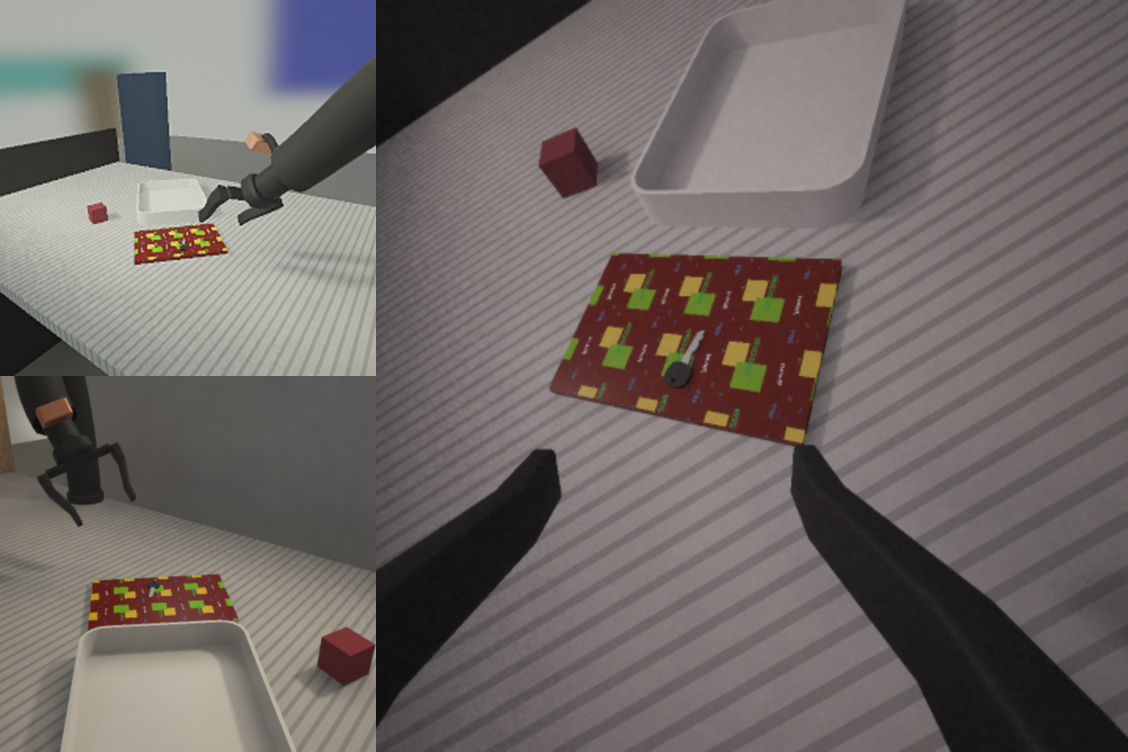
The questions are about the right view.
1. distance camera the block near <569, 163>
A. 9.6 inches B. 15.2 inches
B
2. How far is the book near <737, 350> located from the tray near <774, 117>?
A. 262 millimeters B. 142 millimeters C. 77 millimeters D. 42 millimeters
A
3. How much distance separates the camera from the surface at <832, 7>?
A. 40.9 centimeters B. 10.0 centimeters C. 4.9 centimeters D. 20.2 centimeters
A
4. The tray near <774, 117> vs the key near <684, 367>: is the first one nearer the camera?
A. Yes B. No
B
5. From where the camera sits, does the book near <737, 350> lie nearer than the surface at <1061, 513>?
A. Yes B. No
B
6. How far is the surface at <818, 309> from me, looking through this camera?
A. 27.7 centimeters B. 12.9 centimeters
A
